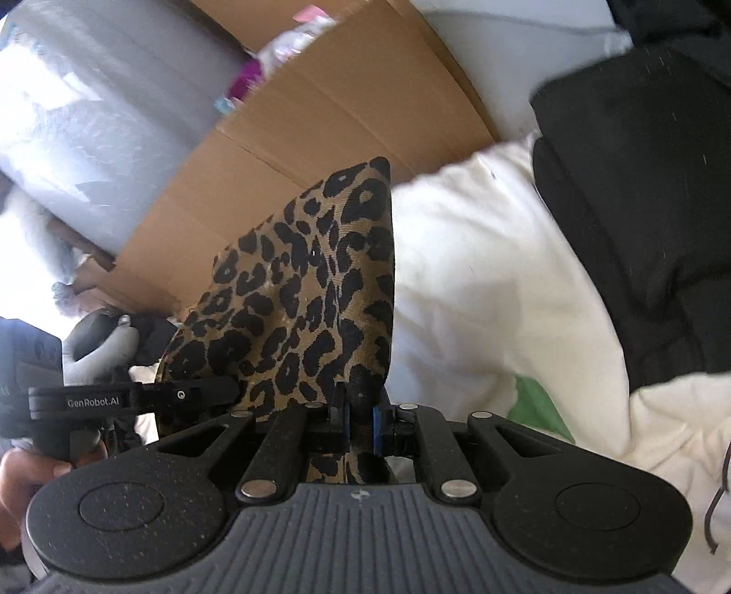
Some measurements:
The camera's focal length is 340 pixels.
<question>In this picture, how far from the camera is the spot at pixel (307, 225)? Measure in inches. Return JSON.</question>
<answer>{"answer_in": 6.9}</answer>
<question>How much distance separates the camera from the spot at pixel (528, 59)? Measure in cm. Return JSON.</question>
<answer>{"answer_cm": 24.1}</answer>
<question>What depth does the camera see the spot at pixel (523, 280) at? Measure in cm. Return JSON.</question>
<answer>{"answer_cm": 22.4}</answer>
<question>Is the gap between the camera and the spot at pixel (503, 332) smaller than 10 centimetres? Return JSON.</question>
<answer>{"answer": false}</answer>
